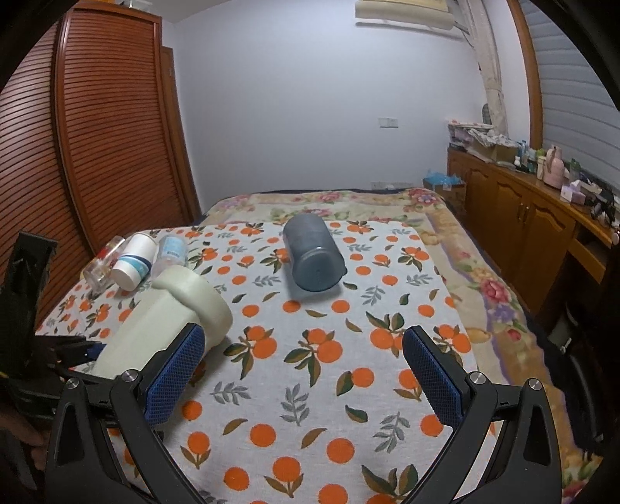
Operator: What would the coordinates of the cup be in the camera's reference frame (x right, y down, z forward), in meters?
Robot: (-0.109, 0.047, 0.170)
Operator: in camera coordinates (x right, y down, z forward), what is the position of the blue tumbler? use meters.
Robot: (0.012, -0.005, 0.266)
